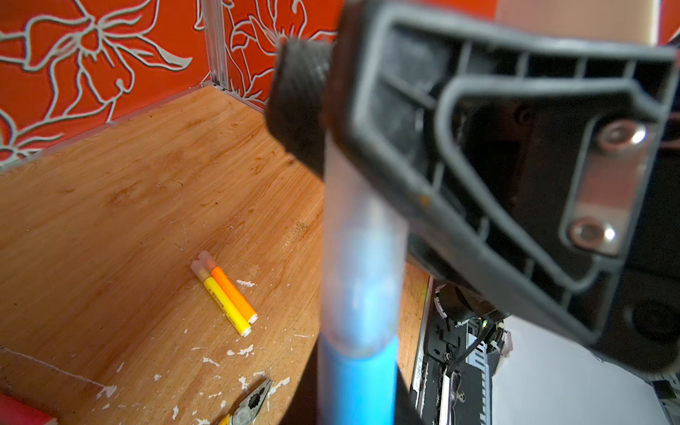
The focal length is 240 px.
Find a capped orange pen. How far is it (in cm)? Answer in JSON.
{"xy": [233, 294], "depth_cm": 35.2}
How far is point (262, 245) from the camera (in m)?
0.425
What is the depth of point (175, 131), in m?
0.526
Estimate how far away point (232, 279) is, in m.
0.377
